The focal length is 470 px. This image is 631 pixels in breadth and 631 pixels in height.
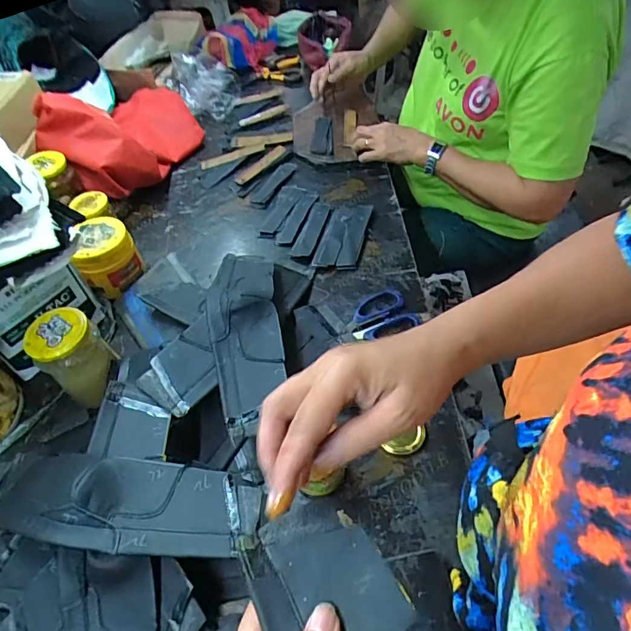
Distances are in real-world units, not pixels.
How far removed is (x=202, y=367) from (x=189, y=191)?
18.87 inches

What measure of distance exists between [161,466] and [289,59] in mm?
1080

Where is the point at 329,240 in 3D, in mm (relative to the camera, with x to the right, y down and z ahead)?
(23, -122, 760)

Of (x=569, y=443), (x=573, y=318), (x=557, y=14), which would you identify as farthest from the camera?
(x=557, y=14)

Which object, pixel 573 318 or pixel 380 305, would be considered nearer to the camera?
pixel 573 318

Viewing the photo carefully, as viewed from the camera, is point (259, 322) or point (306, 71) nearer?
point (259, 322)

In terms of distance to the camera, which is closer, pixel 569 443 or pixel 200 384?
pixel 569 443

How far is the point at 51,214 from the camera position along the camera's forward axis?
18.18 inches

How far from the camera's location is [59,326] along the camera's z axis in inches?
21.38

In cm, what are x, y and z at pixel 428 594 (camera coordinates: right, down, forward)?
(10.7, 26.2, 43.8)

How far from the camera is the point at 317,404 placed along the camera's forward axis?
10.43 inches

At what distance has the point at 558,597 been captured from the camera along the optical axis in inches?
9.37

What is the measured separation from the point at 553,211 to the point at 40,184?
0.735 m

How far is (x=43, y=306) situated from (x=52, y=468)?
23.6 cm

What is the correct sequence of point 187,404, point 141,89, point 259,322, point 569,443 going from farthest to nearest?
point 141,89
point 259,322
point 187,404
point 569,443

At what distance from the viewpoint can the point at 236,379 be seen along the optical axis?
21.42 inches

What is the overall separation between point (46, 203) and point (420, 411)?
413 mm

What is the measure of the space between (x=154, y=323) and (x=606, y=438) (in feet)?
1.902

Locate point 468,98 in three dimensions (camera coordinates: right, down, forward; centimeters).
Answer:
(25.2, -35.8, 77.1)

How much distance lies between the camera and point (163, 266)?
2.414ft

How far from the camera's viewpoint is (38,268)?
472 mm

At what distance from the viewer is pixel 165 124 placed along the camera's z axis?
93.5 cm

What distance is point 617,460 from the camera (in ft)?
0.650
